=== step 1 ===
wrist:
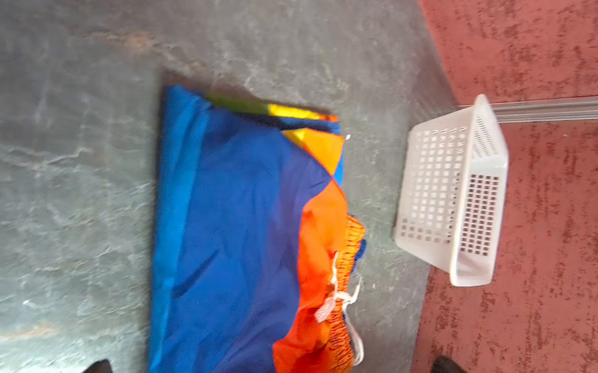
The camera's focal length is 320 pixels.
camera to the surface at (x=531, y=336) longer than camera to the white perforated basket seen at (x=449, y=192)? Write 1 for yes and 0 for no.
1
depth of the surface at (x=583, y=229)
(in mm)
About 675 millimetres
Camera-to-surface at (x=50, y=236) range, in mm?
About 167 millimetres
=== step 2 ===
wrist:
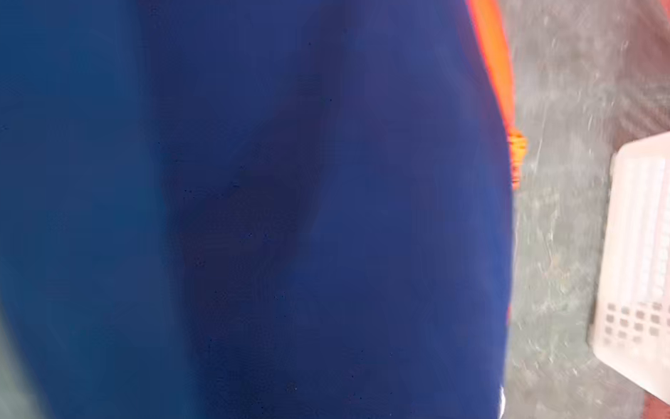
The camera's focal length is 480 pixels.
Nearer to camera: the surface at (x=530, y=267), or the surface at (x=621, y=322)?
The surface at (x=530, y=267)
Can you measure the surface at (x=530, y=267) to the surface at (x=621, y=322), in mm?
About 136 millimetres
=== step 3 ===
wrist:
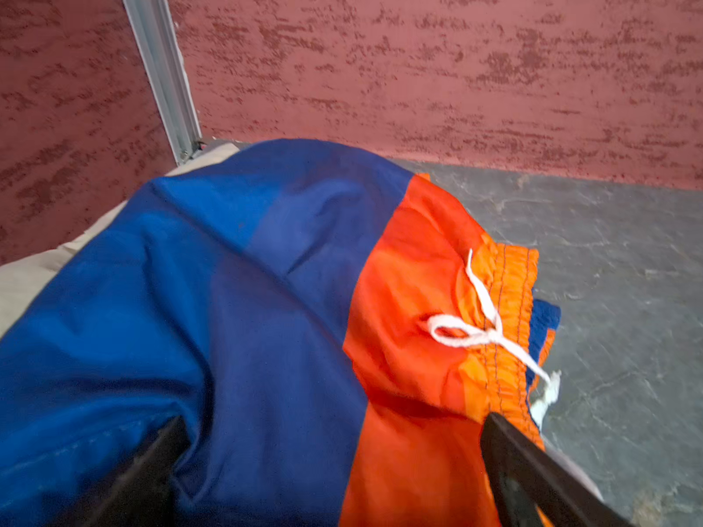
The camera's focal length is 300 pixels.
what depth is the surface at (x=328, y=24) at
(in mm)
About 346 millimetres
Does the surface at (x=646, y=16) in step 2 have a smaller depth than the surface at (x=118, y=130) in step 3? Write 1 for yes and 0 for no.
0
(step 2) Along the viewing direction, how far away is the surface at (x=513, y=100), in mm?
About 310 millimetres
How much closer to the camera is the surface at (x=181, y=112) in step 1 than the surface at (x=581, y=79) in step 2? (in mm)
171 millimetres
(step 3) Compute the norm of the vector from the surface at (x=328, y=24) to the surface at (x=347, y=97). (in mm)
About 77 millimetres
